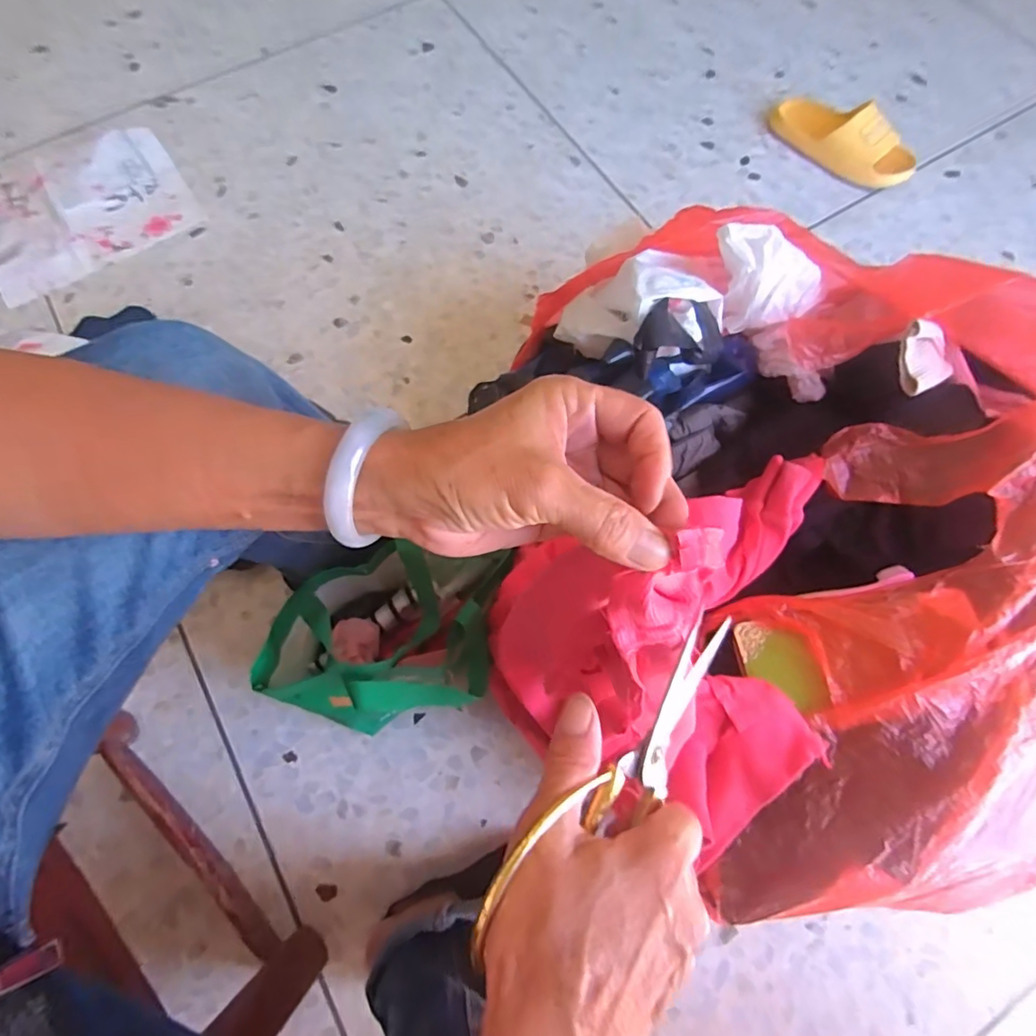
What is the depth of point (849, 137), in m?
0.894
